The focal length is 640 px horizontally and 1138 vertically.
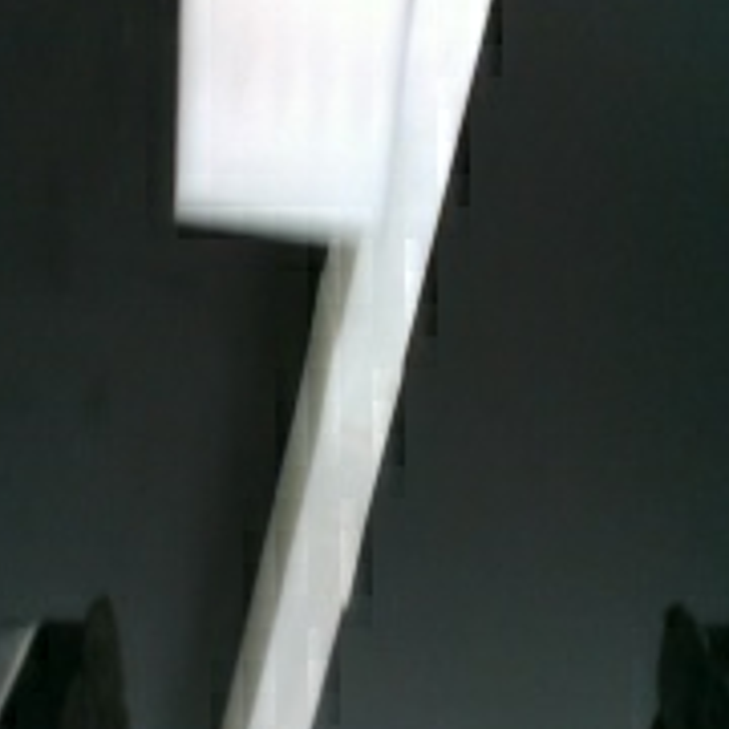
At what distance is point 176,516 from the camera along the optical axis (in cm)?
21.9

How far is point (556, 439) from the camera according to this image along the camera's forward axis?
0.245 metres

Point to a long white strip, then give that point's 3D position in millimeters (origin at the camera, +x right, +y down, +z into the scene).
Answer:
[366, 411], at (1, 8, 194)

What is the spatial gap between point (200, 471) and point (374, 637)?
8.0cm

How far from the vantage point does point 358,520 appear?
0.205 m

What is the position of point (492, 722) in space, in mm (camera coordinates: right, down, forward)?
(54, 86, 278)

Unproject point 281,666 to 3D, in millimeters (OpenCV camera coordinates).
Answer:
(-28, 56, 214)

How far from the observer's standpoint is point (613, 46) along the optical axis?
0.682 feet

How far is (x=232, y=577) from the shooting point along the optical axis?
0.231 m

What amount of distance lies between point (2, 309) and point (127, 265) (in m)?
0.037

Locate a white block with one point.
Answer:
(293, 66)

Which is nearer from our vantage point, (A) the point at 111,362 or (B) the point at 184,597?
(A) the point at 111,362

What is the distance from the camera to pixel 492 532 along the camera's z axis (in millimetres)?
251

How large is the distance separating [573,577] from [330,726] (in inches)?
4.11

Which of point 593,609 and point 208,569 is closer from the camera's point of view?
point 208,569

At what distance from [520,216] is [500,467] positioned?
5.6 centimetres

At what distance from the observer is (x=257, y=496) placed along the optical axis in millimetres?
224

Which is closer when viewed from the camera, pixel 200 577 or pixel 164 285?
pixel 164 285

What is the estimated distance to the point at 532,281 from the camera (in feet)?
0.737
